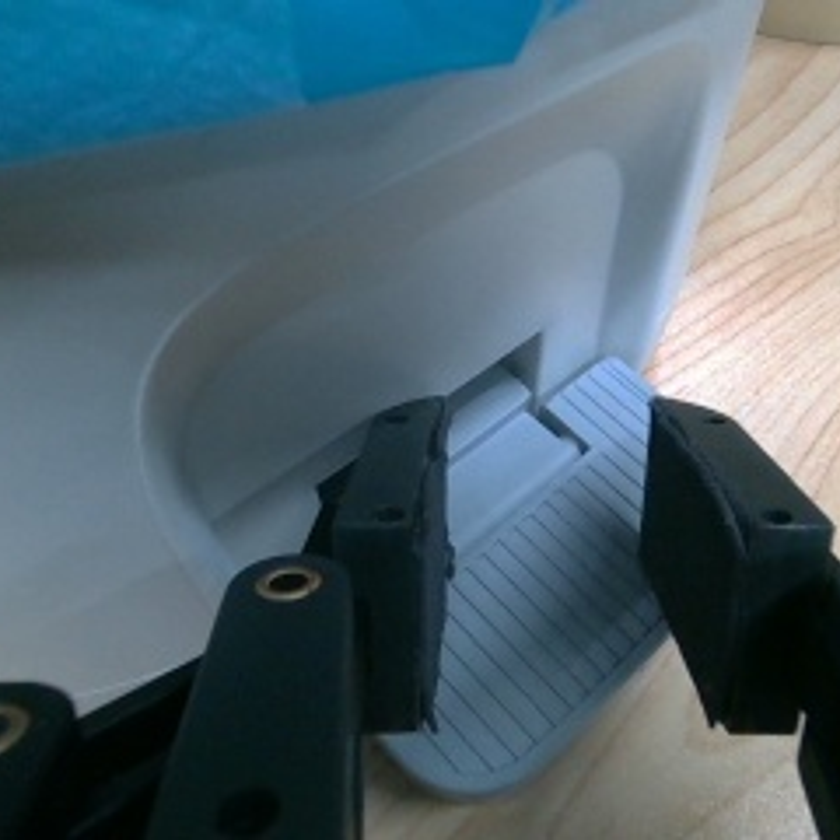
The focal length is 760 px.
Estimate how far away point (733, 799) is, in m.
0.102
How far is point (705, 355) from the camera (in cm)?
15.3
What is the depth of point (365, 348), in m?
0.077
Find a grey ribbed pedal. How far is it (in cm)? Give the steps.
Location: (558, 631)
Edge pixels: (474, 545), (650, 653)
Apparent size = sqrt((650 - 474)**2 + (653 - 545)**2) = 206 px
Actual size ~ 2.6 cm
Depth = focal length * actual size / apparent size = 760 * 2.6 / 206 = 9.6 cm
